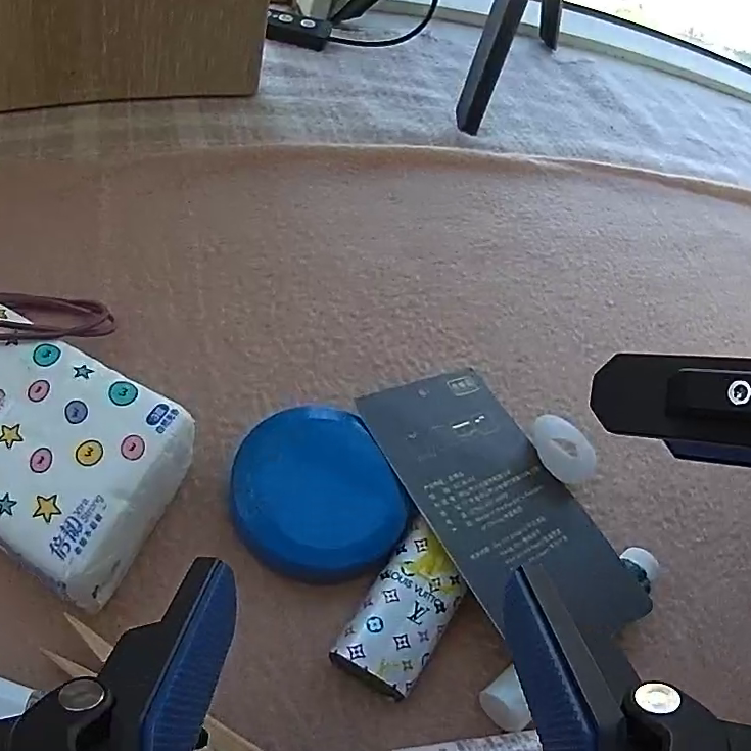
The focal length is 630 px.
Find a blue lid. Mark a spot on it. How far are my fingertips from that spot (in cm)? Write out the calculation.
Where the fingertips would meet: at (369, 571), depth ≈ 13.1 cm
Blue lid: at (317, 501), depth ≈ 16.5 cm
Forward = object depth - fingertip depth = 16.5 - 13.1 = 3.4 cm
Right of the fingertips ≈ -1.4 cm
Down from the fingertips ≈ -1.0 cm
Total distance = √(forward² + right² + down²) = √(3.4² + (-1.4)² + (-1.0)²) = 3.8 cm
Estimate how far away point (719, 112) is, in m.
0.471
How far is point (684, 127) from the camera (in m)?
0.416
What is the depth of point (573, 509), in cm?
18.3
